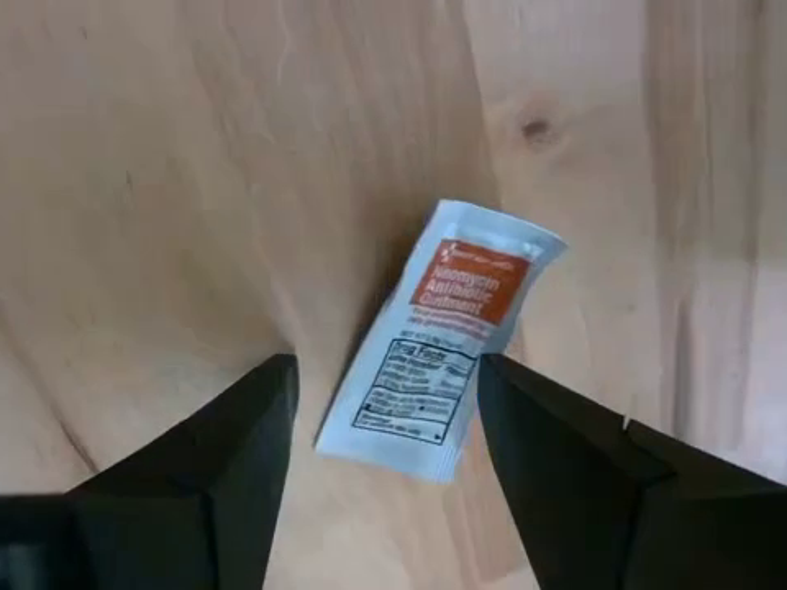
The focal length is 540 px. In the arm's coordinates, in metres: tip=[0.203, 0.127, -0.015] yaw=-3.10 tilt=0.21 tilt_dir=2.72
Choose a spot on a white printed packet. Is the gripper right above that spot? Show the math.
White printed packet: pixel (405, 400)
Spot straight below the gripper: (397, 384)
Offset right in the picture ≈ 0.002 m
Offset up in the picture ≈ -0.004 m
Picture right, in the arm's axes = (cos(yaw), sin(yaw)) = (cos(-3.10), sin(-3.10)) = (-0.999, -0.042)
Picture up, in the arm's axes = (-sin(yaw), cos(yaw)) = (0.042, -0.999)
Move = offset right * picture right + offset up * picture up = 0.002 * (-0.999, -0.042) + (-0.004) * (0.042, -0.999) = (-0.002, 0.004) m
New position = tip + move = (0.203, 0.127) + (-0.002, 0.004) = (0.201, 0.131) m
Distance to move = sqrt((-0.002)^2 + 0.004^2) = 0.004 m
Lined up (within 0.02 m)? 0.004 < 0.02, so yes
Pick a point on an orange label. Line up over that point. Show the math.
Orange label: pixel (474, 276)
Spot straight below the gripper: (397, 384)
Offset right in the picture ≈ 0.014 m
Offset up in the picture ≈ 0.023 m
Picture right, in the arm's axes = (cos(yaw), sin(yaw)) = (cos(-3.10), sin(-3.10)) = (-0.999, -0.042)
Picture up, in the arm's axes = (-sin(yaw), cos(yaw)) = (0.042, -0.999)
Move = offset right * picture right + offset up * picture up = 0.014 * (-0.999, -0.042) + 0.023 * (0.042, -0.999) = (-0.013, -0.024) m
New position = tip + move = (0.203, 0.127) + (-0.013, -0.024) = (0.190, 0.103) m
Distance to move = sqrt((-0.013)^2 + (-0.024)^2) = 0.027 m
Lined up already (within 0.02 m)? 0.027 >= 0.02, so no
